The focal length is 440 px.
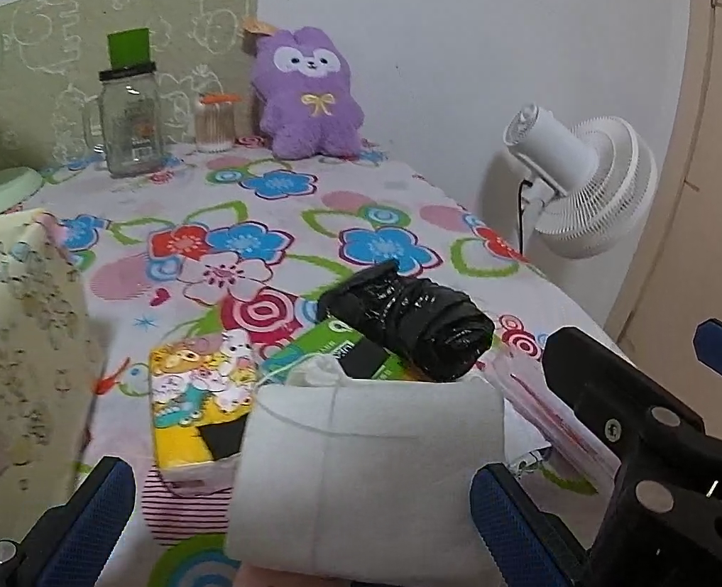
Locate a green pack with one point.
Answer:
(333, 344)

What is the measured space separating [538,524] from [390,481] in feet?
0.177

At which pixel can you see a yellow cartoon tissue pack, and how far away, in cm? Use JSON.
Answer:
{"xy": [198, 405], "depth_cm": 16.7}

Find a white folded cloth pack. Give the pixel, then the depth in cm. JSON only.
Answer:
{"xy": [368, 483], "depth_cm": 12.2}

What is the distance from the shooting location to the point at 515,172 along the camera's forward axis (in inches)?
33.94

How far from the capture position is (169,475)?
14.3 cm

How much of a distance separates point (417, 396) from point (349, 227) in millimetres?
256

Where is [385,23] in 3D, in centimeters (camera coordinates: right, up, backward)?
(5.3, 43.8, -61.0)

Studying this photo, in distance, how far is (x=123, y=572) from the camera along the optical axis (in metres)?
0.122

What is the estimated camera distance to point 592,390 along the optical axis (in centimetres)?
9.2

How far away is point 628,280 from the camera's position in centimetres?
113.8

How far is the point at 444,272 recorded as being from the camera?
1.077ft

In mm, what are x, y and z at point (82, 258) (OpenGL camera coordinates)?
(-224, 34, -304)

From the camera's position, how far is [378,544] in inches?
4.43

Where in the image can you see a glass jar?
[130, 121]

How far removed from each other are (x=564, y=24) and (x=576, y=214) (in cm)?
42.4

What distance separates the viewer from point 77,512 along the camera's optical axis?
0.229ft

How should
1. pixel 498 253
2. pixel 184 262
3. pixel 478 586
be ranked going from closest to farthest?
pixel 478 586, pixel 184 262, pixel 498 253

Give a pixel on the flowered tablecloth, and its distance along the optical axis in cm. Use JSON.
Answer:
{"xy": [333, 241], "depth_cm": 34.9}

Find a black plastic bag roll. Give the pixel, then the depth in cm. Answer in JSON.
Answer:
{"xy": [411, 312], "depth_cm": 20.9}

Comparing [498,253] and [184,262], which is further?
[498,253]

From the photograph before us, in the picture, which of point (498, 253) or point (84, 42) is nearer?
point (498, 253)

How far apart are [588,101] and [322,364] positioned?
3.189 ft
